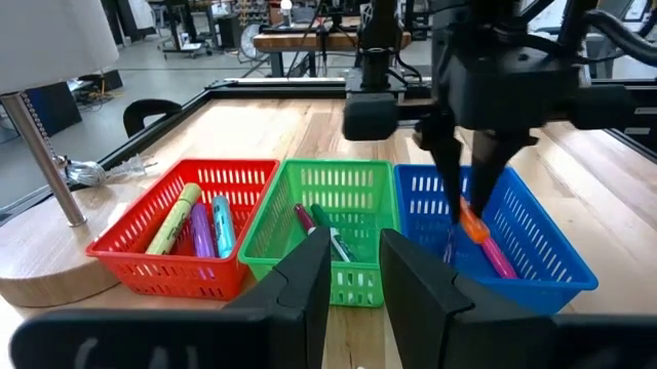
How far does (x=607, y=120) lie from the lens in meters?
0.210

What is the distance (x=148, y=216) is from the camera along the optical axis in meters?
0.309

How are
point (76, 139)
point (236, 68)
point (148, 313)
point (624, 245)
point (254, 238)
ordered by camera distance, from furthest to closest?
point (236, 68) → point (76, 139) → point (624, 245) → point (254, 238) → point (148, 313)

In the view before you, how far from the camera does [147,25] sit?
3968 millimetres

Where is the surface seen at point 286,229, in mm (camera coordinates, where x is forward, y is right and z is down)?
(332, -44, 42)

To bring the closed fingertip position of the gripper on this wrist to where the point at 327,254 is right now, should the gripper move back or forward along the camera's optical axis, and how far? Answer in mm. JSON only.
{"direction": "back", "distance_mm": 24}

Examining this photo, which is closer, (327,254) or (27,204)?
(327,254)

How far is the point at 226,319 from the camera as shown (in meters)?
0.034

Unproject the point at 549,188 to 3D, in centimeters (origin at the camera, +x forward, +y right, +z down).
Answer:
(39.1, 25.9, 0.2)

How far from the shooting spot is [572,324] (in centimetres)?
3.5

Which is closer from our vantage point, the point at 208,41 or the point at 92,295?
the point at 92,295

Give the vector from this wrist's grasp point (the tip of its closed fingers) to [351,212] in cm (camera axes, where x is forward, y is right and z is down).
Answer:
(25.0, 1.2, 0.9)

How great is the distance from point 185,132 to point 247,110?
14.3 centimetres

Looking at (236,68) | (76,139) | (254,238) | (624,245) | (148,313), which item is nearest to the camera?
(148,313)

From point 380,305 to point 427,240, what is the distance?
0.095 m

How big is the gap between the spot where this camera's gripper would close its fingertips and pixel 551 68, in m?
0.145

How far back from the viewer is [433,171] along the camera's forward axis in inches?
13.07

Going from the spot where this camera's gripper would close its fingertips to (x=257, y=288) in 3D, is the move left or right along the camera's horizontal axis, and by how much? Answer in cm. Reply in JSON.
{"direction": "left", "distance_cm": 2.5}

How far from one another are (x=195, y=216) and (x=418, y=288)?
11.60 inches

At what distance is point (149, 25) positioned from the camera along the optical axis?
3.982 meters

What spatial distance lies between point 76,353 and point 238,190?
0.336m

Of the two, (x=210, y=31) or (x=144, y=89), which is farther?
(x=210, y=31)

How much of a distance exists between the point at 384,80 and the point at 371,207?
16.70 inches

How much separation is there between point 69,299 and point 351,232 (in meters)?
0.251

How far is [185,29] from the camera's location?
3852 mm

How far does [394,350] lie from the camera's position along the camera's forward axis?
0.227 m

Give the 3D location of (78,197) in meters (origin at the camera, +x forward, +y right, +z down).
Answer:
(0.356, -0.273, 0.011)
